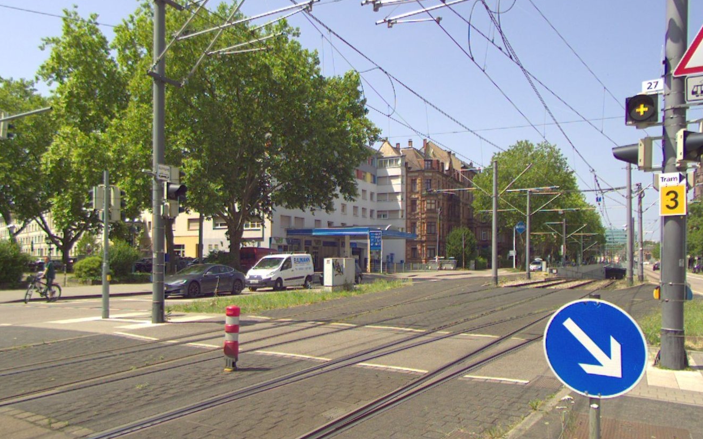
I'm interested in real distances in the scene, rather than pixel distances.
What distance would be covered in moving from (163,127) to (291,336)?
30.9 m

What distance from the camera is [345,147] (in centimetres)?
4466

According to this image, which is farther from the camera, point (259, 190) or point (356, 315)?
point (259, 190)

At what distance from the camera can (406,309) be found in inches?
553

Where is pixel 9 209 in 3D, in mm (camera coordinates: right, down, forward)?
(-34822, -1072, 50646)

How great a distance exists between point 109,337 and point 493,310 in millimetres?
9860

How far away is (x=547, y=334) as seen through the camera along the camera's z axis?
141 inches

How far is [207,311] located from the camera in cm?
1272

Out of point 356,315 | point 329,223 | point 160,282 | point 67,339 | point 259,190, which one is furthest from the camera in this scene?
point 329,223

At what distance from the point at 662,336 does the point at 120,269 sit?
30505 millimetres

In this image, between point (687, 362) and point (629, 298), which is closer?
point (687, 362)

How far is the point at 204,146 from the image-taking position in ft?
110

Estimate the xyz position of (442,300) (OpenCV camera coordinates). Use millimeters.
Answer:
(2802, 2448, 16641)

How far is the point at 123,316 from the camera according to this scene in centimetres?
1136

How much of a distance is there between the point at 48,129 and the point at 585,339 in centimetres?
5459

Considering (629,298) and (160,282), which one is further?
(160,282)

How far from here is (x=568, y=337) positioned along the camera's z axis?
3.52 metres

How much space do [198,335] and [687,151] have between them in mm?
7888

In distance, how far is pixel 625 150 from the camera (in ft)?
25.5

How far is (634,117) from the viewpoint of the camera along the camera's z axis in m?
7.86

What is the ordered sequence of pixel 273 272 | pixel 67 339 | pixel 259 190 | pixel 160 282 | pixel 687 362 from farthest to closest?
pixel 259 190 → pixel 273 272 → pixel 160 282 → pixel 67 339 → pixel 687 362

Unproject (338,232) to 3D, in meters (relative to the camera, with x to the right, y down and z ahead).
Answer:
(-1.91, 1.74, 72.73)

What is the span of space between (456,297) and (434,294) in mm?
1132
